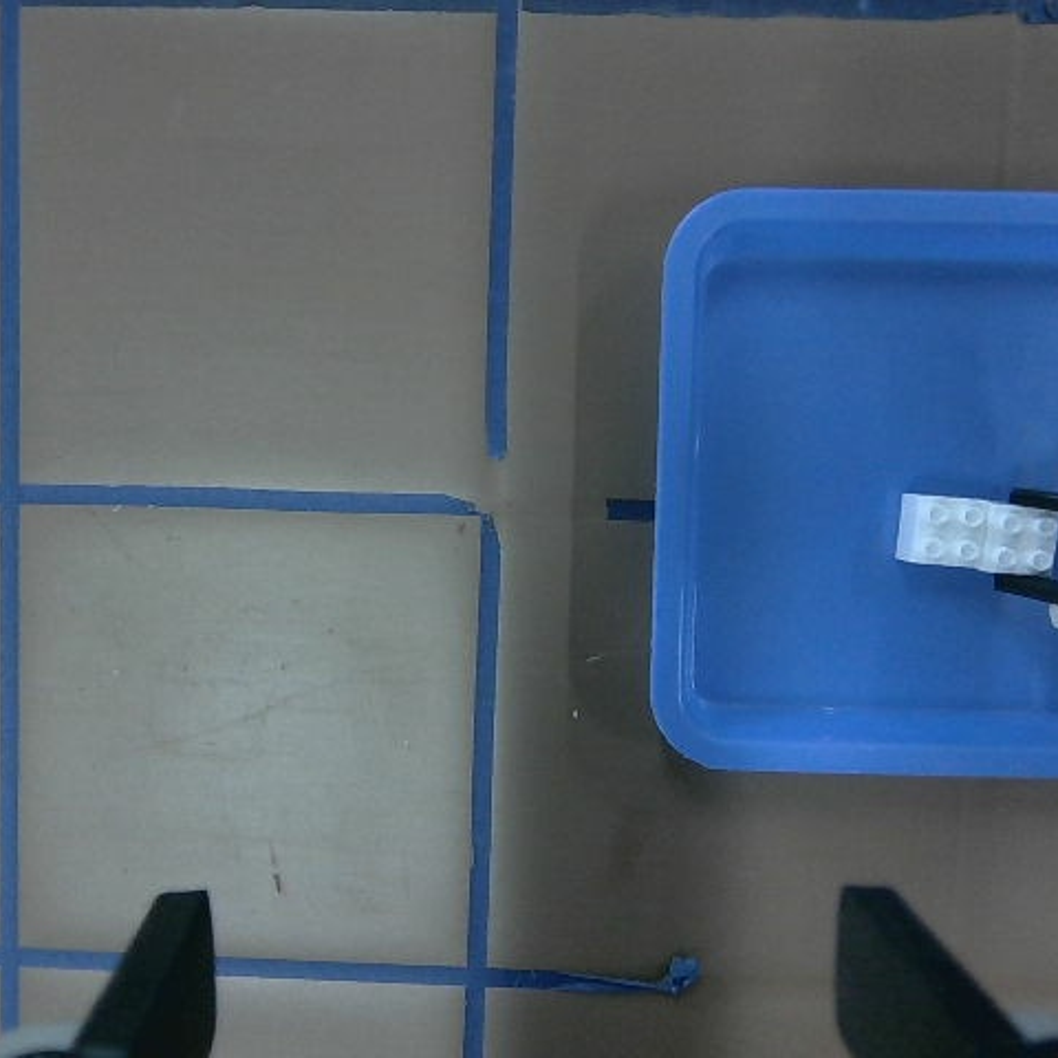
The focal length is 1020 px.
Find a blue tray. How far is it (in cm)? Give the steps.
Location: (873, 347)
Edges: (900, 772), (906, 193)
Size in pixels = sqrt((906 - 900)**2 + (772 - 193)**2) = 579 px
Actual size ~ 26.3 cm
Depth = focal length * actual size / size in pixels = 1020 * 26.3 / 579 = 46.3 cm
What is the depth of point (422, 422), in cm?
50.3
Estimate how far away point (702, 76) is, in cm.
48.7
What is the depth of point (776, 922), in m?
0.513
